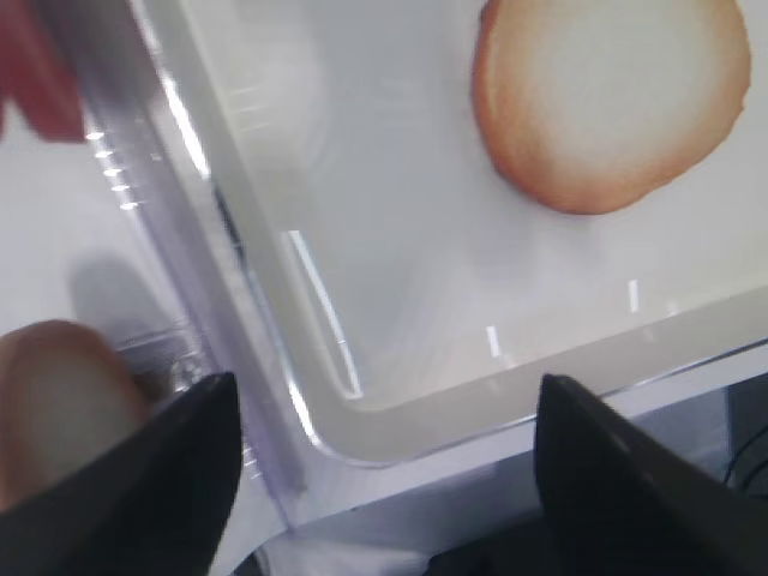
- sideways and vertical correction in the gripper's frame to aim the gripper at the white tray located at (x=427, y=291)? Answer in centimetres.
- Move the gripper 1.7cm to the right and 2.5cm down.
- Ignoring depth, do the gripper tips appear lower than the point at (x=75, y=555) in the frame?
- No.
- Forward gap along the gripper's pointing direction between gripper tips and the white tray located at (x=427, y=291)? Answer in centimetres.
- 10.7cm.
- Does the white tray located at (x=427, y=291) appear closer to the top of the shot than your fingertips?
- Yes.
